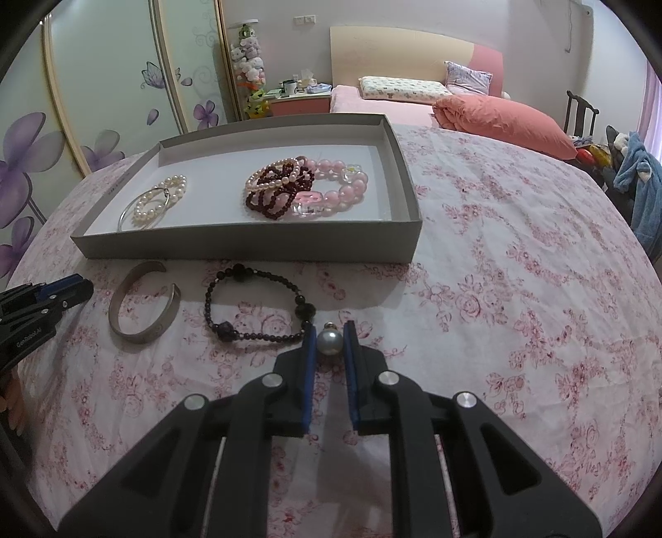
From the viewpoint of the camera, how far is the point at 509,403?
0.312 ft

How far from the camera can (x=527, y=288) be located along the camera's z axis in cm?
13.9

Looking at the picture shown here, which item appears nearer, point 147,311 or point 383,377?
point 383,377

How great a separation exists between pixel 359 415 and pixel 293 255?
0.110 metres

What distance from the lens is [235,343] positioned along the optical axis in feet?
0.425

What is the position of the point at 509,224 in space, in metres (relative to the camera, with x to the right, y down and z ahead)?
(0.158, -0.040, 0.181)

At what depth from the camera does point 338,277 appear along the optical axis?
0.154m

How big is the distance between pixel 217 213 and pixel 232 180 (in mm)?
56

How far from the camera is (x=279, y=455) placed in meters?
0.092

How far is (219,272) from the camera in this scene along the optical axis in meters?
0.153

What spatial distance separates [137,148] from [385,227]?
141.2 cm

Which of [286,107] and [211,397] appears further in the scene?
[286,107]

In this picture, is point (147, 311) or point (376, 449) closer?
point (376, 449)

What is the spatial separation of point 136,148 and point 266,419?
1442 millimetres

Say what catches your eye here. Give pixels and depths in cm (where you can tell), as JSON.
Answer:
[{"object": "grey pearl bead", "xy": [330, 342], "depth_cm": 11.9}, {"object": "black beaded bracelet", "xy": [259, 304]}]

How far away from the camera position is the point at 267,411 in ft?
0.209

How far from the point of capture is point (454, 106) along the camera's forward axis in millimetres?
916

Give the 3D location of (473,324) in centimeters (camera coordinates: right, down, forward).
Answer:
(8.3, 3.2, 12.8)
